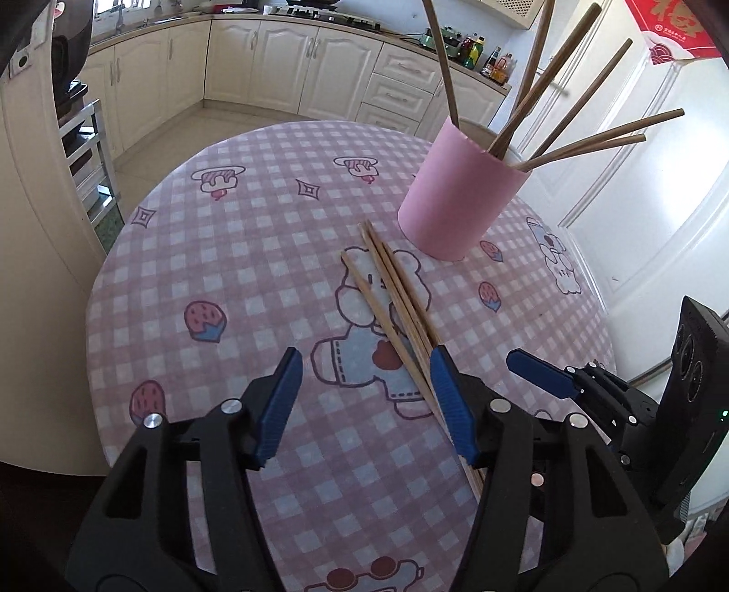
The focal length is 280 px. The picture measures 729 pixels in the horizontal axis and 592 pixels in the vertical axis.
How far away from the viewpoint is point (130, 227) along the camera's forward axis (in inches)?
6.45

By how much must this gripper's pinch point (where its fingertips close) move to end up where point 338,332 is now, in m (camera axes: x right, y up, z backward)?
(-0.018, 0.002, -0.046)

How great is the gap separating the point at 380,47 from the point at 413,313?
172.7 centimetres

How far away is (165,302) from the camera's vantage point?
147mm

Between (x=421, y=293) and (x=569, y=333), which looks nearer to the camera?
(x=421, y=293)

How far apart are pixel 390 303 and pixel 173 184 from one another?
22.1 cm

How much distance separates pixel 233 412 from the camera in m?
0.074

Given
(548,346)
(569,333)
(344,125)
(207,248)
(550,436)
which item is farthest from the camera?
(344,125)

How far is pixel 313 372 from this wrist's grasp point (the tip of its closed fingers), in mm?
45

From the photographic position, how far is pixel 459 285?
0.235 meters

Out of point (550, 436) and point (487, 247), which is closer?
point (550, 436)

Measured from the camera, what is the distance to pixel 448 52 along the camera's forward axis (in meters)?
1.270

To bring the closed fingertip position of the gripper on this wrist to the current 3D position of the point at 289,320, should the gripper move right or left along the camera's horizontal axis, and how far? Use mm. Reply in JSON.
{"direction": "left", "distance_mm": 49}

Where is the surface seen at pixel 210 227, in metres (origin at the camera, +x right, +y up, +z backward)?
(-0.121, 0.041, -0.190)

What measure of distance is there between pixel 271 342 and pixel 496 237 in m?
0.268

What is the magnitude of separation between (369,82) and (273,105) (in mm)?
686

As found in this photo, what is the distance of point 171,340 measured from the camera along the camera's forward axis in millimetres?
136

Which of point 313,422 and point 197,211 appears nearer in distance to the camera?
point 313,422

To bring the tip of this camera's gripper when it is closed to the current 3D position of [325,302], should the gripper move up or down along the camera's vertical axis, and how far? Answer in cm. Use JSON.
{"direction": "up", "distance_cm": 2.0}

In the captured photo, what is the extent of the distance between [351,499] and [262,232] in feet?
0.628

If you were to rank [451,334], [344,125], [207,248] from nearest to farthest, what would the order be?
[207,248]
[451,334]
[344,125]

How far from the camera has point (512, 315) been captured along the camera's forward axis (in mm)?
236

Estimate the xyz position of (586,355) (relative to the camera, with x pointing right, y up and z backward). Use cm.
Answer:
(24.9, -8.5, -24.0)

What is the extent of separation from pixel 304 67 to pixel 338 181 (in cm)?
169.8

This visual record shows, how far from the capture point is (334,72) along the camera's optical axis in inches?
54.67

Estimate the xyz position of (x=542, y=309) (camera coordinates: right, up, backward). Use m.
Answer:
(0.187, -0.031, -0.256)

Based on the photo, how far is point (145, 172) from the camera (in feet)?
3.508
